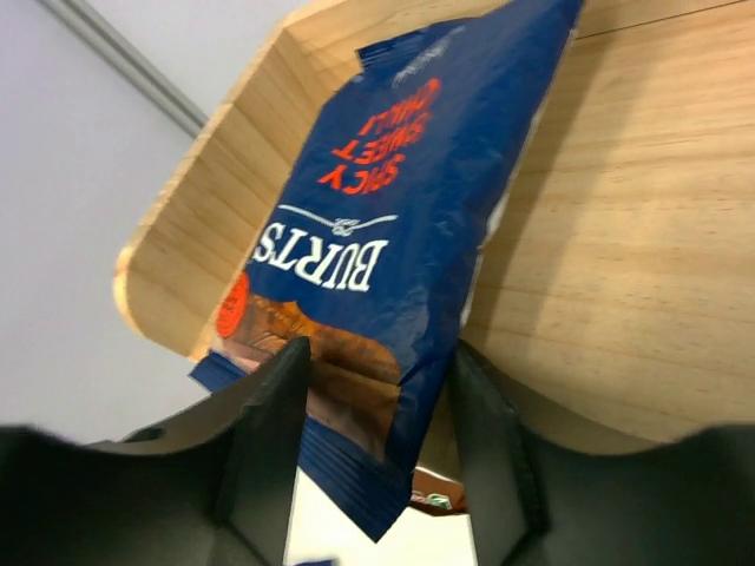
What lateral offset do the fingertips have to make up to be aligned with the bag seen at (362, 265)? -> 4 millimetres left
